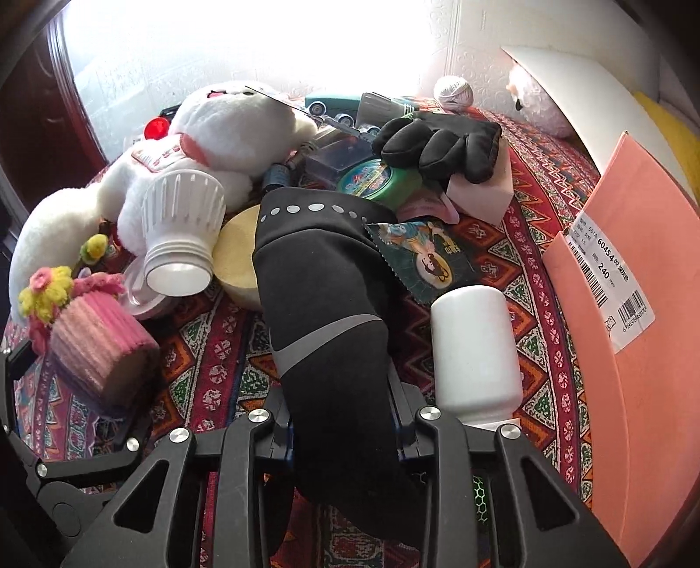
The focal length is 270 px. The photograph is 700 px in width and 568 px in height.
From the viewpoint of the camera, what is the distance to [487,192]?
0.178 meters

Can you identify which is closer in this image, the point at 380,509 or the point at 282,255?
the point at 380,509

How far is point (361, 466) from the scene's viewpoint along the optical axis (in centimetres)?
7.5

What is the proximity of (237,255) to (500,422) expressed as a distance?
6.57 inches

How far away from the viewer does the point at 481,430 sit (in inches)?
2.87

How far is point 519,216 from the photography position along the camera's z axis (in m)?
0.208

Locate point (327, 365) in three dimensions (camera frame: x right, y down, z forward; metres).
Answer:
(-0.006, 0.023, 0.090)

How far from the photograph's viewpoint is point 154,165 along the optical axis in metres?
0.158

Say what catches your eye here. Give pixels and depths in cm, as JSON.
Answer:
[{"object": "white bottle", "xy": [475, 350], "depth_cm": 10.3}, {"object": "black sleeve", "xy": [323, 278], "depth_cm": 10.6}]

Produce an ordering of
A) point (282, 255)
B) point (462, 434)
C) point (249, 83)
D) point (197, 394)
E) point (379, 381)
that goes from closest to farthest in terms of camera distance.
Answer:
1. point (462, 434)
2. point (379, 381)
3. point (282, 255)
4. point (197, 394)
5. point (249, 83)

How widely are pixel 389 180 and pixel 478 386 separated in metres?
0.146

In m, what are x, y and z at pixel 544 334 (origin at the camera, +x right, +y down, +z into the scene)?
(0.137, 0.025, 0.147)

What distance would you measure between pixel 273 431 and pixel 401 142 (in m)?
0.187

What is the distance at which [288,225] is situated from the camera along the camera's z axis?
0.124m

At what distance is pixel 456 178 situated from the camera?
180 millimetres

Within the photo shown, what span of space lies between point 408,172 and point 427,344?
0.120 meters

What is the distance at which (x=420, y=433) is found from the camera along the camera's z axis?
0.249ft

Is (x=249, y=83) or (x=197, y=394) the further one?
(x=249, y=83)
